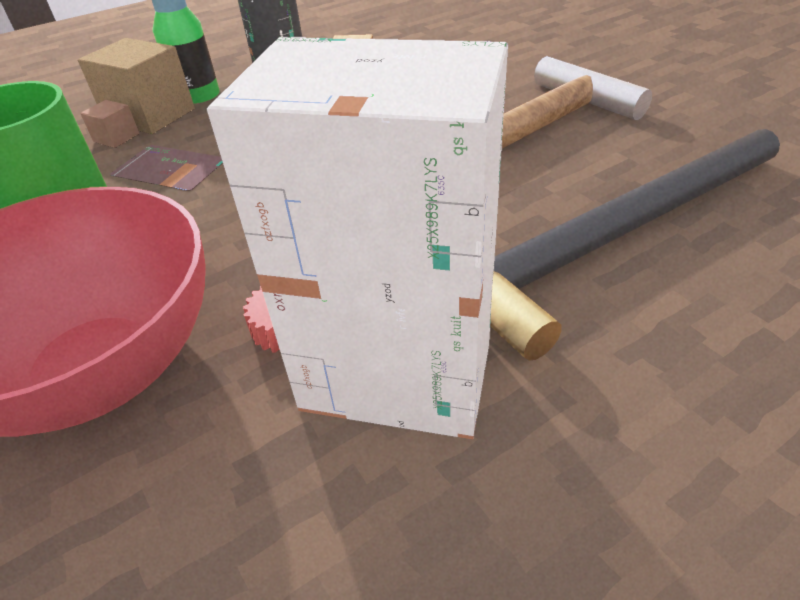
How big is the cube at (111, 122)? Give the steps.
Physical size ≈ 4.2 cm
Edges: (90, 133), (131, 113)
Apparent size = √((131 − 90)² + (133 − 113)²) = 46 px
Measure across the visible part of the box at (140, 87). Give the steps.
Physical size ≈ 9.5 cm
Edges: (120, 40), (159, 129)
Apparent size = √((159 − 120)² + (129 − 40)²) = 97 px
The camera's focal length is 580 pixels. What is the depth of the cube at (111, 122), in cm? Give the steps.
Depth = focal length × physical size ÷ apparent size = 580 × 4.2 ÷ 46 = 53.0 cm
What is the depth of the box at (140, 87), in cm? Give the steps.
Depth = focal length × physical size ÷ apparent size = 580 × 9.5 ÷ 97 = 56.8 cm
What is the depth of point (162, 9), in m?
0.543
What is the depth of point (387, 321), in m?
0.243
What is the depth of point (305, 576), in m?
0.246
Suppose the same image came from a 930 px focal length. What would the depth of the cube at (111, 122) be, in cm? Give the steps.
Depth = focal length × physical size ÷ apparent size = 930 × 4.2 ÷ 46 = 84.9 cm
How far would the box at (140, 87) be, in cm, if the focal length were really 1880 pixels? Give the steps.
Depth = focal length × physical size ÷ apparent size = 1880 × 9.5 ÷ 97 = 184.1 cm
